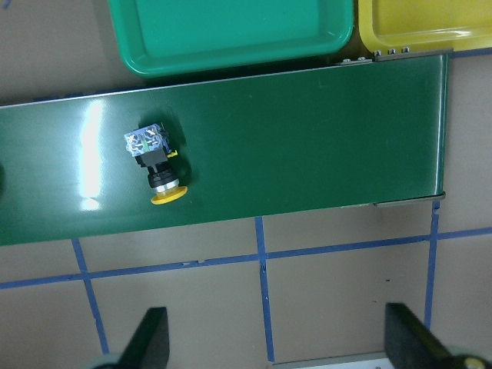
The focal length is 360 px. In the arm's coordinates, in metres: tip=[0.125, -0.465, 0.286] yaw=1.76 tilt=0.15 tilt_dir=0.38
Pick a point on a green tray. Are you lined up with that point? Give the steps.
Green tray: at (166, 38)
Where the gripper would land: (252, 182)
Offset right in the image: about -0.091 m
Offset up in the image: about 0.155 m
Image right, in the arm's axes = (cos(yaw), sin(yaw)) = (cos(1.76), sin(1.76)) = (-0.188, 0.982)
Image up, in the arm's axes = (-sin(yaw), cos(yaw)) = (-0.982, -0.188)
Move = offset right * image right + offset up * image up = -0.091 * (-0.188, 0.982) + 0.155 * (-0.982, -0.188) = (-0.135, -0.119) m
New position = tip + move = (0.125, -0.465) + (-0.135, -0.119) = (-0.010, -0.584) m
Length of the move = sqrt((-0.135)^2 + (-0.119)^2) = 0.180 m
Lined up (within 0.02 m)? 0.180 >= 0.02, so no
